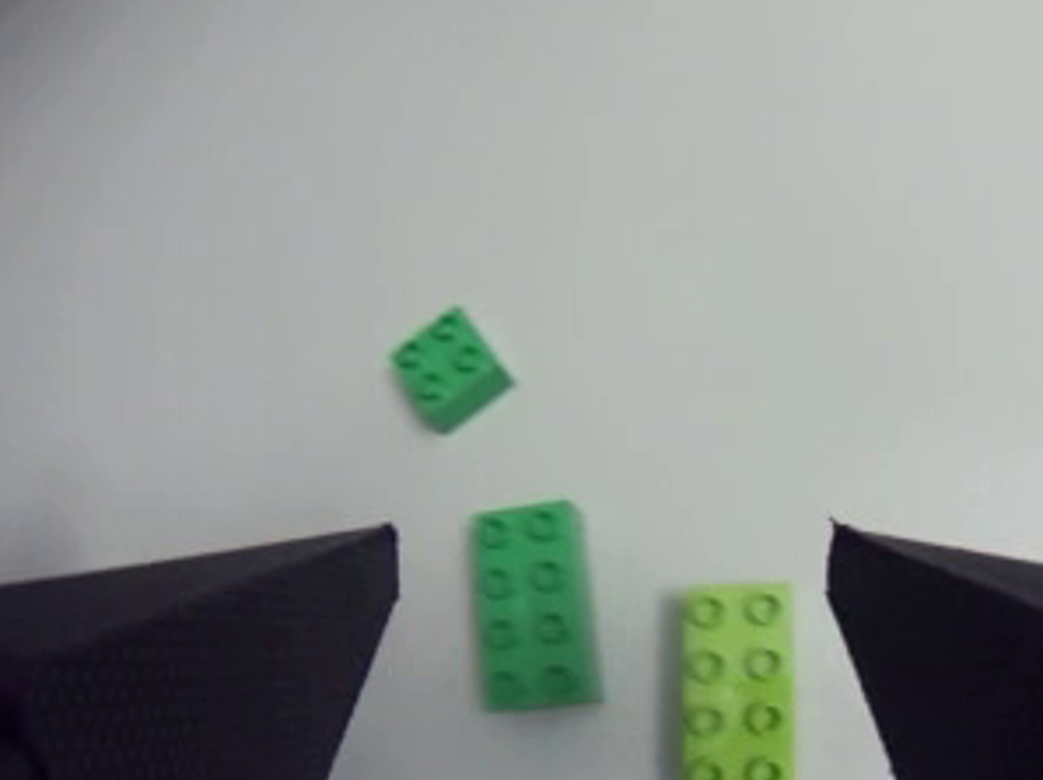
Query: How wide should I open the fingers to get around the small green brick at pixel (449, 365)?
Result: Just about 3.2 cm.
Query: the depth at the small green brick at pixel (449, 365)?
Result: Its depth is about 27.0 cm.
